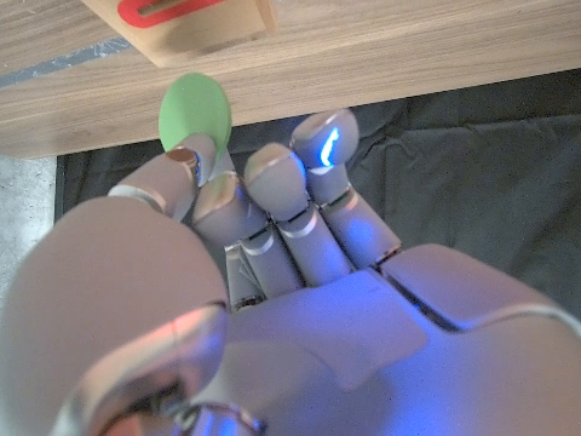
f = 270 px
i need the depth for the spot at pixel column 41, row 228
I need it in centimeters. Roughly is fine.
61
For my depth test, please say which of the spot at pixel column 121, row 26 and the spot at pixel column 452, row 99 is the farther object.
spot at pixel column 452, row 99
For my depth test, please say which of the spot at pixel column 458, row 177 and the spot at pixel column 59, row 217 is the farther object.
spot at pixel column 59, row 217
distance from the spot at pixel column 59, row 217 to the spot at pixel column 552, row 294 (centimeters)? Roughly is fine.
101
please estimate depth for the spot at pixel column 552, row 294
I need it in centimeters. Roughly is fine.
49
What distance separates the spot at pixel column 452, row 99 from the spot at pixel column 41, row 228 (centimeters)? Roughly is fine.
93
